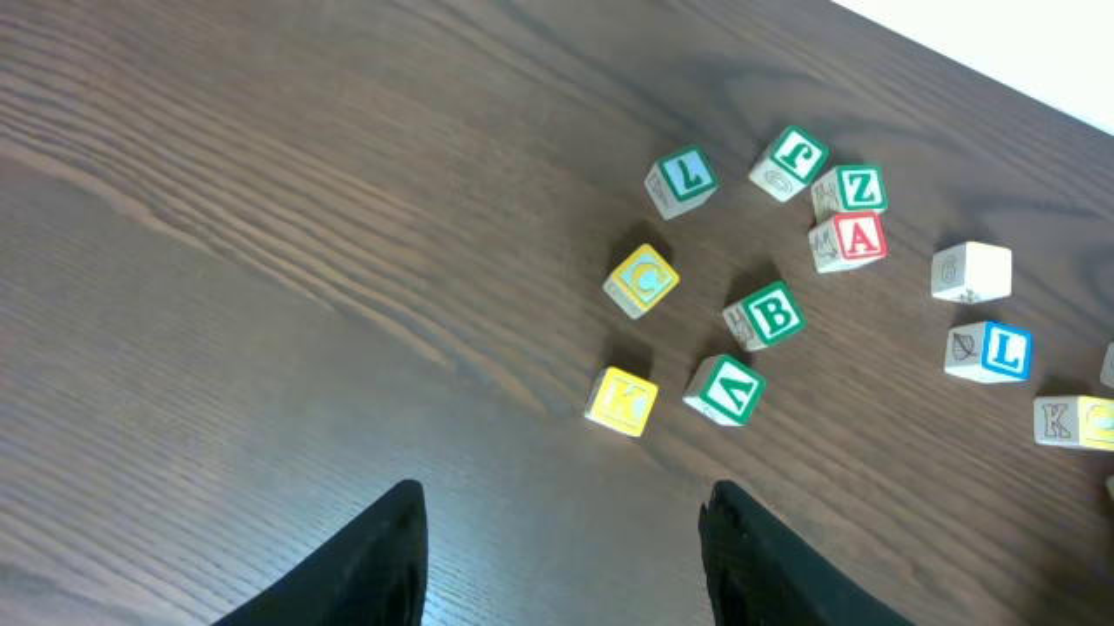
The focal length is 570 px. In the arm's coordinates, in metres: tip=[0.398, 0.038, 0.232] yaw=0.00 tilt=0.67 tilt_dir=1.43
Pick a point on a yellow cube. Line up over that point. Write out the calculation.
Yellow cube: pixel (624, 393)
Spot straight below the gripper: (512, 453)
Gap right in the image: about 0.059 m
Gap up in the image: about 0.034 m
Image right, in the arm's axes = (cos(yaw), sin(yaw)) = (cos(0.00), sin(0.00)) = (1.000, 0.000)
Image up, in the arm's axes = (-sin(yaw), cos(yaw)) = (0.000, 1.000)
Move = gap right * image right + gap up * image up = 0.059 * (1.000, 0.000) + 0.034 * (0.000, 1.000) = (0.059, 0.034) m
New position = tip + move = (0.398, 0.038) + (0.059, 0.034) = (0.457, 0.072) m
Length of the move = sqrt(0.059^2 + 0.034^2) = 0.068 m
Lined up already (within 0.02 m)? 0.068 >= 0.02, so no
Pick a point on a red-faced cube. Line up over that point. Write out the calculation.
Red-faced cube: pixel (848, 237)
Spot straight below the gripper: (512, 453)
Gap right in the image: about 0.196 m
Gap up in the image: about 0.129 m
Image right, in the arm's axes = (cos(yaw), sin(yaw)) = (cos(0.00), sin(0.00)) = (1.000, 0.000)
Image up, in the arm's axes = (-sin(yaw), cos(yaw)) = (0.000, 1.000)
Move = gap right * image right + gap up * image up = 0.196 * (1.000, 0.000) + 0.129 * (0.000, 1.000) = (0.196, 0.129) m
New position = tip + move = (0.398, 0.038) + (0.196, 0.129) = (0.594, 0.167) m
Length of the move = sqrt(0.196^2 + 0.129^2) = 0.235 m
Lined up already (within 0.02 m)? 0.235 >= 0.02, so no
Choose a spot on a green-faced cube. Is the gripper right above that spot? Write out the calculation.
Green-faced cube: pixel (683, 181)
Spot straight below the gripper: (512, 453)
Gap right in the image: about 0.094 m
Gap up in the image: about 0.158 m
Image right, in the arm's axes = (cos(yaw), sin(yaw)) = (cos(0.00), sin(0.00)) = (1.000, 0.000)
Image up, in the arm's axes = (-sin(yaw), cos(yaw)) = (0.000, 1.000)
Move = gap right * image right + gap up * image up = 0.094 * (1.000, 0.000) + 0.158 * (0.000, 1.000) = (0.094, 0.158) m
New position = tip + move = (0.398, 0.038) + (0.094, 0.158) = (0.492, 0.196) m
Length of the move = sqrt(0.094^2 + 0.158^2) = 0.184 m
Lined up (within 0.02 m)? 0.184 >= 0.02, so no
